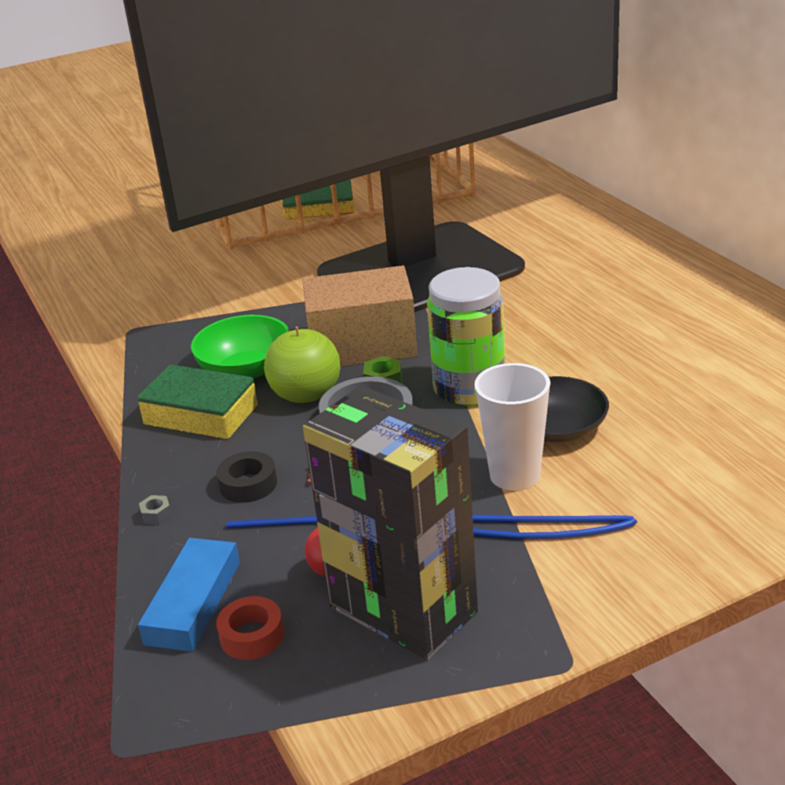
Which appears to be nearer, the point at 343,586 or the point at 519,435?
the point at 343,586

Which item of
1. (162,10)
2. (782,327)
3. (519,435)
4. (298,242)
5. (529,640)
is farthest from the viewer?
(298,242)

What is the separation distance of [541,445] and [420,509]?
255 mm

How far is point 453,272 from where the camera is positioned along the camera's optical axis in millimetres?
1162

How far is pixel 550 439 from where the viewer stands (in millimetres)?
1097

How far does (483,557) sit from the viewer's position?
3.248ft

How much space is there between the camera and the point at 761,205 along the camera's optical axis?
1322 millimetres

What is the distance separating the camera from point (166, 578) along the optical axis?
3.171 ft

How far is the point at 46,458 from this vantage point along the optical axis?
2.662 m

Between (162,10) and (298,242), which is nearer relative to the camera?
(162,10)

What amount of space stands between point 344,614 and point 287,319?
1.661 feet

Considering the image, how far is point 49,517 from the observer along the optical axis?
2.475 meters

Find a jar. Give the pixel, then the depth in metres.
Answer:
[464,331], 1.130 metres

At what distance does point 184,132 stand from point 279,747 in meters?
0.642

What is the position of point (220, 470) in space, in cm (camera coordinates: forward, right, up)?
(109.4, -16.2, -7.3)

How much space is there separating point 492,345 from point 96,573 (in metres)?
1.409

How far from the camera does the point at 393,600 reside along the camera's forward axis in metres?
0.887

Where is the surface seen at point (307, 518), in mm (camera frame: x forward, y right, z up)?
(1044, -76, -113)
